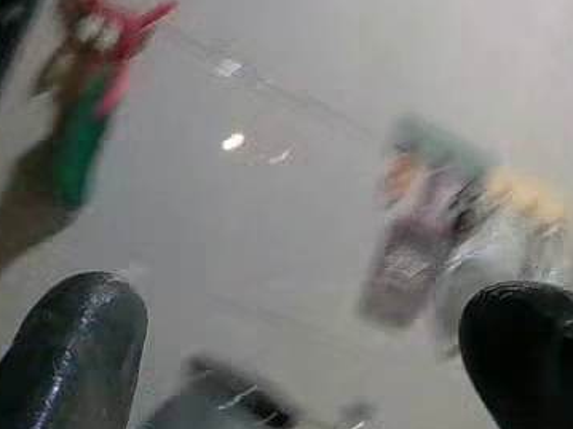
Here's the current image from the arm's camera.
depth reading for the point at (x=104, y=396): 3.1 in
nearer item, the point at (x=99, y=21) vs the point at (x=406, y=134): the point at (x=99, y=21)
depth to the point at (x=122, y=147): 31.0 in
the point at (x=511, y=383) distance from viewpoint: 3.7 in
estimated depth of the point at (x=433, y=142): 37.3 in
the point at (x=34, y=413) depth (from camera): 2.4 in
straight-line distance the point at (x=104, y=396) to the point at (x=511, y=383): 2.3 in
